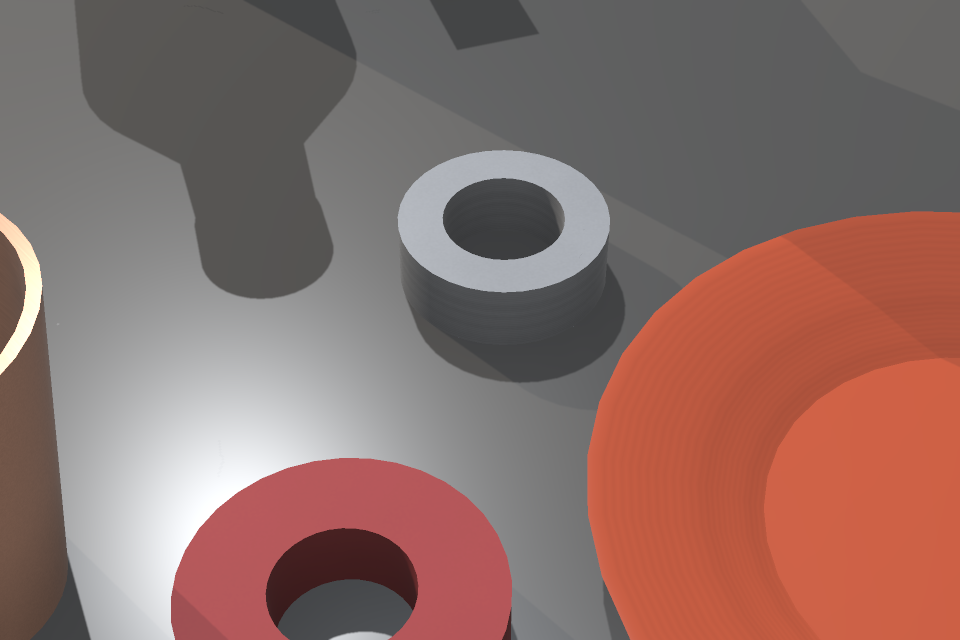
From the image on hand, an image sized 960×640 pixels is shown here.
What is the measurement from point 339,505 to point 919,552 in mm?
131

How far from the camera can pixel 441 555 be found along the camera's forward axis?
340 millimetres

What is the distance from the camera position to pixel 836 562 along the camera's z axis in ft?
1.171

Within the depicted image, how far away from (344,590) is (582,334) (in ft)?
0.322

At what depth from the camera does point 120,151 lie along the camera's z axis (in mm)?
465

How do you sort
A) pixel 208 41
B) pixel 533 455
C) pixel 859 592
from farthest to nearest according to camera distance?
pixel 208 41 → pixel 533 455 → pixel 859 592

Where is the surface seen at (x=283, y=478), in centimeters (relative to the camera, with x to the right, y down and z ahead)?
(-4.4, 3.5, 35.5)

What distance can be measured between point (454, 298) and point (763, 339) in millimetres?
78

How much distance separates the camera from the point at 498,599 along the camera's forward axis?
1.090 feet

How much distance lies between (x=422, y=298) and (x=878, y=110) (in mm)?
161

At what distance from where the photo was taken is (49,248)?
0.435m

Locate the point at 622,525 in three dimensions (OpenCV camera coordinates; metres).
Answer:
(0.031, 0.045, 0.350)

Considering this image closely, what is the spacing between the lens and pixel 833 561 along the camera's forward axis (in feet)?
1.172

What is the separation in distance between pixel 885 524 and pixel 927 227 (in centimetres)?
9.2

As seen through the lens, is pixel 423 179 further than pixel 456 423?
Yes

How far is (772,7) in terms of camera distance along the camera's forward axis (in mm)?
516

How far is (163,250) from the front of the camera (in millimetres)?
435

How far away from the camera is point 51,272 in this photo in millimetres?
429

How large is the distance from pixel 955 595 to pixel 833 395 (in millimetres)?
62

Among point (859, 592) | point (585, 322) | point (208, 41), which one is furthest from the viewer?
point (208, 41)

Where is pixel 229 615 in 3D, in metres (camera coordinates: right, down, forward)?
(-0.052, 0.061, 0.329)
